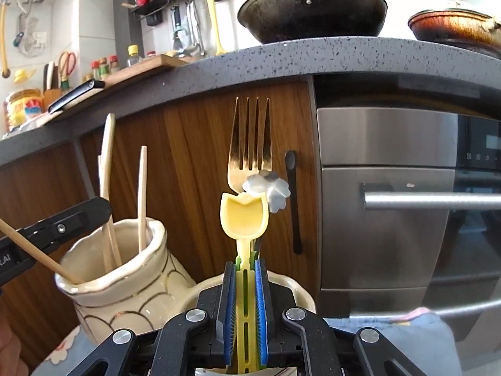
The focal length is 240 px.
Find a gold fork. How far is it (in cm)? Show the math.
Position in the image: (247, 160)
Edges: (230, 144), (270, 146)
Span in the image = √((270 - 230)² + (146 - 144)²) = 40 px
Real span ≈ 2.5 cm
Depth = focal length · real span / span in the image = 240 · 2.5 / 40 = 15.0 cm
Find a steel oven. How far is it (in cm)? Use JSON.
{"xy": [440, 208], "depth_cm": 22.5}
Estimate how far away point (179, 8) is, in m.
0.664
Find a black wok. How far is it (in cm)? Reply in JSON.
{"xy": [301, 7], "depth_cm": 31.7}
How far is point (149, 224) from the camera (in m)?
0.158
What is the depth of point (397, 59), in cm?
18.7
